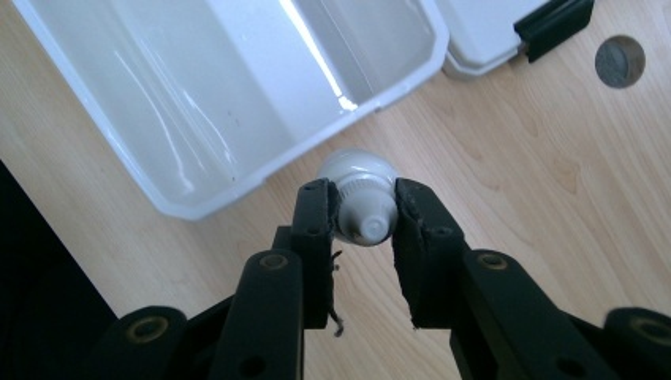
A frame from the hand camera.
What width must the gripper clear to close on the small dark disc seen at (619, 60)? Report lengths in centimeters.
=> 4.8 centimeters.
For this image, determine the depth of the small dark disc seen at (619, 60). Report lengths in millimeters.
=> 319 millimeters.
